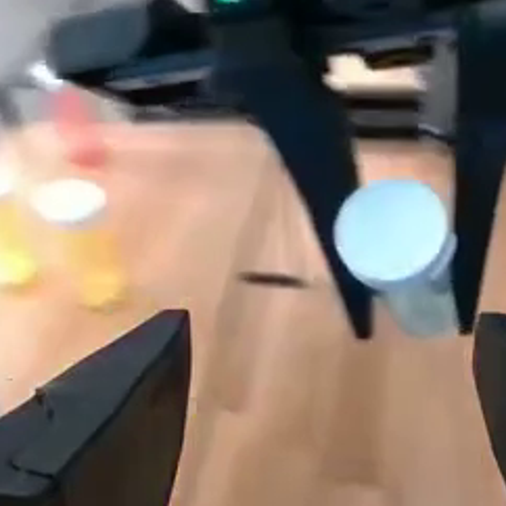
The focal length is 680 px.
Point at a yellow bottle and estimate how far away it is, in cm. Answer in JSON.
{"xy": [67, 201], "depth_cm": 30.4}
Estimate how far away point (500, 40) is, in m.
0.169
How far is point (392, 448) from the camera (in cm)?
42.3
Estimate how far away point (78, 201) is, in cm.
30.4
